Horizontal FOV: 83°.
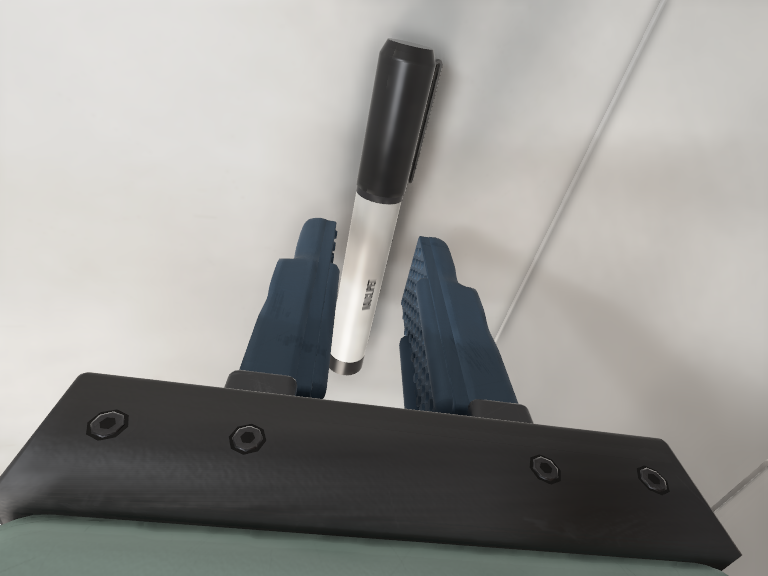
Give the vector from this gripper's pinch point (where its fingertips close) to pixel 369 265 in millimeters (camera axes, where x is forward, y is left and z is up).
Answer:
(14, 1, 0)

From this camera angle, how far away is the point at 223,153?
14.5cm

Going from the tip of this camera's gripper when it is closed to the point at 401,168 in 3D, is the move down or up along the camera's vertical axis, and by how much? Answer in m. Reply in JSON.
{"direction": "up", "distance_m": 0.032}

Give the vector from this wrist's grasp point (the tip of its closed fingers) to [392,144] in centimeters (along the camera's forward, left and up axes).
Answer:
(-1.2, -0.7, 3.8)

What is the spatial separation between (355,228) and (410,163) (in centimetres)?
3.1

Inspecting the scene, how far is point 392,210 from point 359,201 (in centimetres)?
1.2

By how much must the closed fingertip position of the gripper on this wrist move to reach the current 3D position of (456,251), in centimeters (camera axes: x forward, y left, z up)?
(4.4, -3.8, 0.8)

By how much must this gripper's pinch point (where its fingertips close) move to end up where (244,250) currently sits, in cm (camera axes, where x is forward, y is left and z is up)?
(1.4, 4.9, 0.6)

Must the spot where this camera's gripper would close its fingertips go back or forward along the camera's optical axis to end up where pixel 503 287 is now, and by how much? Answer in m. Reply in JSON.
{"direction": "forward", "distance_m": 0.066}

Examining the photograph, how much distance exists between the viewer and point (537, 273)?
8.39 inches

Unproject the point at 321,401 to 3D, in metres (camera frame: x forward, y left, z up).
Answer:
(0.067, 0.010, -0.017)

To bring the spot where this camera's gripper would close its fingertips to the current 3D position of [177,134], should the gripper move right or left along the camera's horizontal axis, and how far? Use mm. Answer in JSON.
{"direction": "left", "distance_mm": 61}

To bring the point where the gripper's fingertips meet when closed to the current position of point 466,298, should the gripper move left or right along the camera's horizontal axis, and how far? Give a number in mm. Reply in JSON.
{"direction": "right", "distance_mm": 27}

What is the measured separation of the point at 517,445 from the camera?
6.7 centimetres

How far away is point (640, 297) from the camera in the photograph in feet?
0.53

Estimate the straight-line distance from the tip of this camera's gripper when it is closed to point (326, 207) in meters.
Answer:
0.03

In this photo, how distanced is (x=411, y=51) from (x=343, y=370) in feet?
0.43

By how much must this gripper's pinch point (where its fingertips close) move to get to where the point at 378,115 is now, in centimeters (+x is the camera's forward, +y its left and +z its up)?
(-1.5, -0.3, 4.6)

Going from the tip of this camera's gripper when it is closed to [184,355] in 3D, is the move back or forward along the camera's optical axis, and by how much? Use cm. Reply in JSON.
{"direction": "forward", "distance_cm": 3.5}

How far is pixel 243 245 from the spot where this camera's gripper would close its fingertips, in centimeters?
5.1
